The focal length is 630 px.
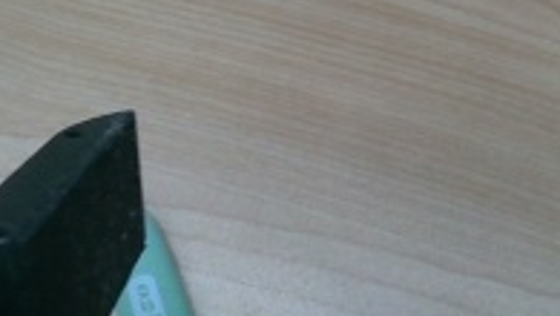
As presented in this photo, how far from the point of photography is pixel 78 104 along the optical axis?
0.192 meters

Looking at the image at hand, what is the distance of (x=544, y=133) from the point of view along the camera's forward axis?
176 mm

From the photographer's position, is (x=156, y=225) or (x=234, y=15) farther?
(x=234, y=15)

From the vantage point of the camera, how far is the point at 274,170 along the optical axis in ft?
0.585

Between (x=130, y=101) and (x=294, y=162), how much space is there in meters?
0.054

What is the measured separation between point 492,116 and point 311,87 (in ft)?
0.178

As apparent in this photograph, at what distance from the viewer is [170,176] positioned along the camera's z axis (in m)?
0.180

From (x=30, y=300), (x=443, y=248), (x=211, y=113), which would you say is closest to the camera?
(x=30, y=300)

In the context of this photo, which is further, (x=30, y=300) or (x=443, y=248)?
(x=443, y=248)

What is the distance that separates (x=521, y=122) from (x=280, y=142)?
7.1 cm

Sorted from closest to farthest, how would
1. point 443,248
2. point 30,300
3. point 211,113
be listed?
point 30,300, point 443,248, point 211,113

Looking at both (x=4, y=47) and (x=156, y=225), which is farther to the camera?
(x=4, y=47)

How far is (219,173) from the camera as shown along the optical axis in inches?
7.06

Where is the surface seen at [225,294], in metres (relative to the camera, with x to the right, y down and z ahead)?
(-0.014, 0.035, 0.165)

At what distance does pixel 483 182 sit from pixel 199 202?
3.12 inches

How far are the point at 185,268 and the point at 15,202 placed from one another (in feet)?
0.323

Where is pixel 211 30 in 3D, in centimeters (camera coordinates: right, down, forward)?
(-2.2, -4.1, 19.9)

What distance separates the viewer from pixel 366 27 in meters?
0.195

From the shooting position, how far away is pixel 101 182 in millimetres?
86

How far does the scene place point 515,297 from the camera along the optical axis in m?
0.159

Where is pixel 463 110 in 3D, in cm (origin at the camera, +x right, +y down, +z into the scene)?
(5.5, -1.4, 18.1)

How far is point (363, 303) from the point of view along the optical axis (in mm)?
162

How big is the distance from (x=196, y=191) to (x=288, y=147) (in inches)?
1.12
